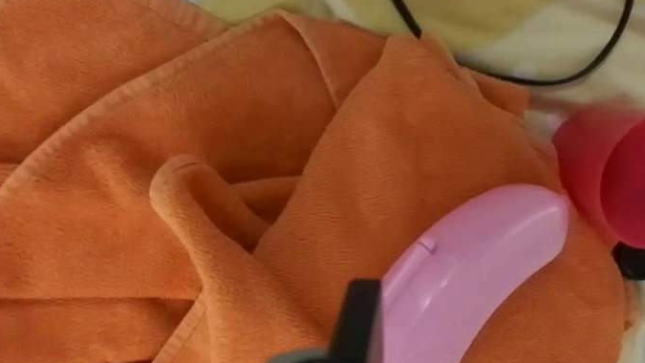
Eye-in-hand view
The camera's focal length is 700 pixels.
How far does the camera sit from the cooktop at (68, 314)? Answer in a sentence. I'd need a view that shows the cooktop, and this one doesn't.
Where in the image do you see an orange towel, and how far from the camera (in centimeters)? (231, 219), 37.2 cm
